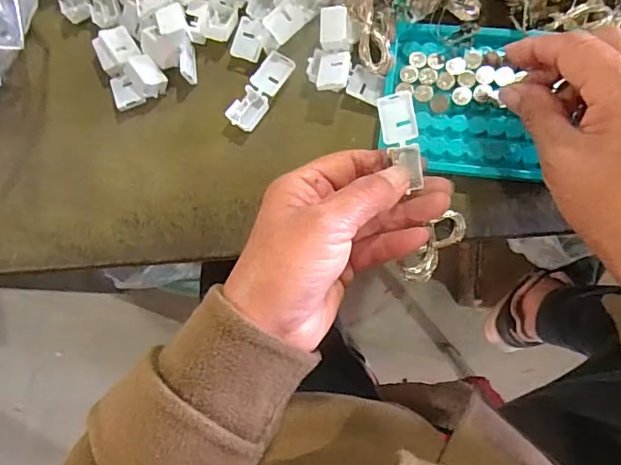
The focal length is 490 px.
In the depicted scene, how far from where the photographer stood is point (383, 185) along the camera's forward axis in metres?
0.254

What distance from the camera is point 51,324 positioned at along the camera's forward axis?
101.6cm

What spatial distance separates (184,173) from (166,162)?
1.5 cm

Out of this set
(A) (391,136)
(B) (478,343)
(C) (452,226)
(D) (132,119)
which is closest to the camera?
(A) (391,136)

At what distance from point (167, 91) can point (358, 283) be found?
70.1 centimetres

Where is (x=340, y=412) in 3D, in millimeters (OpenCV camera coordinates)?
(23, 140, 377)

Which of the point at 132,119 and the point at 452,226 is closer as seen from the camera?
the point at 452,226

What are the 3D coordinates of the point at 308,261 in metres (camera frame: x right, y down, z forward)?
(-0.001, 0.013, 0.230)

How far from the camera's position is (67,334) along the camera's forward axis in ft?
3.363

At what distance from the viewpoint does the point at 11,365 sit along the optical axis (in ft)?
3.423

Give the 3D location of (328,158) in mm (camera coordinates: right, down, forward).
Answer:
(10, -41, 279)

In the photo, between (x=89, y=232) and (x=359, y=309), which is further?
(x=359, y=309)

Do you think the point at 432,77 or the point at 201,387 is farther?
the point at 432,77

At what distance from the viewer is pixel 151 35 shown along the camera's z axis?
1.072ft

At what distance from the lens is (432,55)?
0.311 metres

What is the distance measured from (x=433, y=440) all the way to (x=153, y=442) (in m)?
0.196

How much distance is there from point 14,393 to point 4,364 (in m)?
0.067

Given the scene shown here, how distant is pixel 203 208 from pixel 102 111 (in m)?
0.098

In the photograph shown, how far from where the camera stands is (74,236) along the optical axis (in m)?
0.333

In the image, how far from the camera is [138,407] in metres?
0.232

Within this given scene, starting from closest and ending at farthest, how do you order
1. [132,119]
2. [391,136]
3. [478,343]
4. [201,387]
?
[201,387] < [391,136] < [132,119] < [478,343]

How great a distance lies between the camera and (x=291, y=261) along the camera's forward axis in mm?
230

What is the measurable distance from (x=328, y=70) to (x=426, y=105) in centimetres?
6.5
